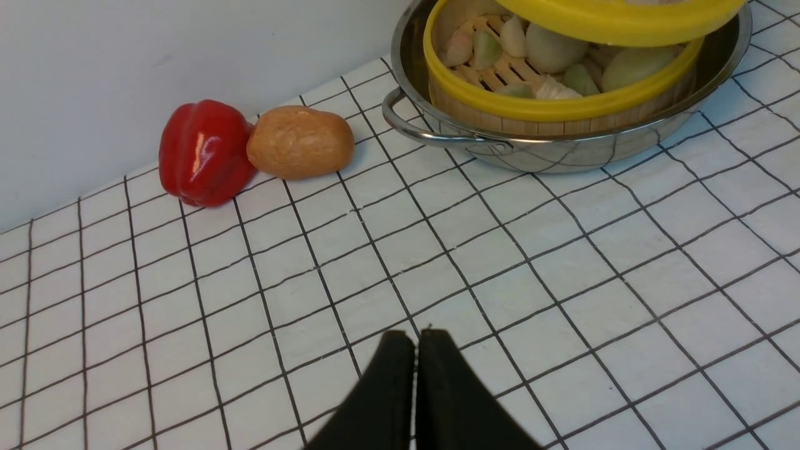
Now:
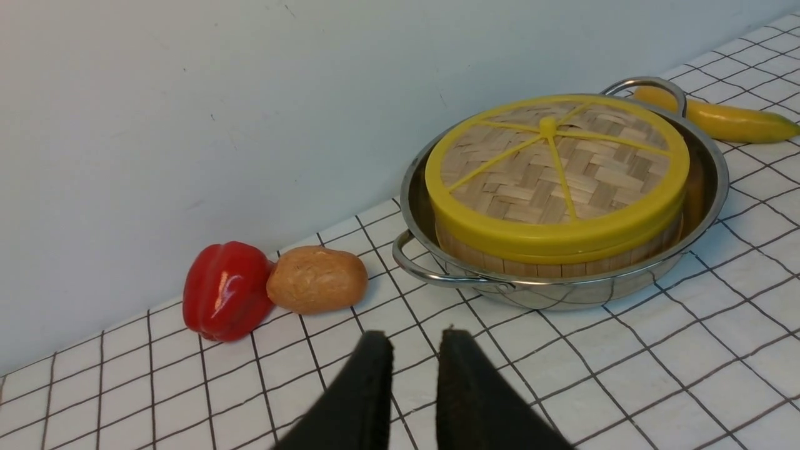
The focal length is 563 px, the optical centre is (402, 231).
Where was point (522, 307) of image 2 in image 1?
[516, 170]
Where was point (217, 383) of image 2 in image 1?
[201, 247]
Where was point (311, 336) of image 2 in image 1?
[296, 201]
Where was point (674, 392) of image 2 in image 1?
[667, 251]
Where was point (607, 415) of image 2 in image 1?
[598, 273]
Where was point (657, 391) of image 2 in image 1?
[650, 250]
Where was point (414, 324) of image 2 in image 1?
[402, 187]
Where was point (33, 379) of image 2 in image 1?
[11, 246]
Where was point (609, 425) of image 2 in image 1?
[598, 282]
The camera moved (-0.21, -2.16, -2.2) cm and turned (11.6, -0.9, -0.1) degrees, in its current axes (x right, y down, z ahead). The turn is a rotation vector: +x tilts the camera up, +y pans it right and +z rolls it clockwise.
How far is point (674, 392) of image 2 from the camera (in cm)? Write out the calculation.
Same point in image 1: (667, 251)
Lens distortion: small
With the camera's turn undone = (667, 251) rotated by (-11.6, 0.9, 0.1) degrees = (686, 369)
Shift in y = 369 - 392 = -23 px
Pixels from centre = 369 - 231 = 138 px
Depth = (focal length * move down - pixels from centre * move ahead) / shift = (563 * (-2.16) - 138 * (-2.2)) / (-23) = (-1216.08 - (-303.6)) / (-23) = -912.48 / (-23) = 39.7 cm
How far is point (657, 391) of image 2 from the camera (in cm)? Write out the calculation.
Same point in image 1: (650, 250)
Lens distortion: small
With the camera's turn undone = (650, 250) rotated by (-11.6, 0.9, 0.1) degrees = (668, 368)
Shift in y = 368 - 391 = -23 px
Pixels from centre = 368 - 231 = 137 px
Depth = (focal length * move down - pixels from centre * move ahead) / shift = (563 * (-2.16) - 137 * (-2.2)) / (-23) = (-1216.08 - (-301.4)) / (-23) = -914.68 / (-23) = 39.8 cm
